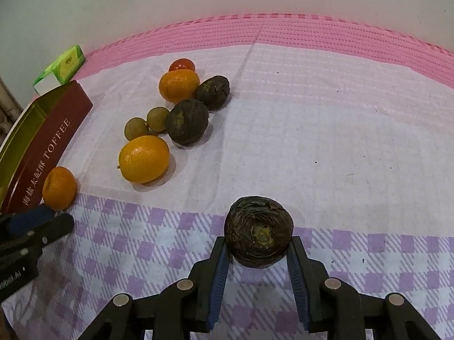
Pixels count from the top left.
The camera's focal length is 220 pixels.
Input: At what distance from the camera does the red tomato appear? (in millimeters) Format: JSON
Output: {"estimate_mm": 203}
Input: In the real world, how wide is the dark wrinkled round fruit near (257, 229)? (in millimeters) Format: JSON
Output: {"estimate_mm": 35}
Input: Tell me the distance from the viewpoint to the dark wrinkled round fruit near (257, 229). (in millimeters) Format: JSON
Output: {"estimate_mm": 110}
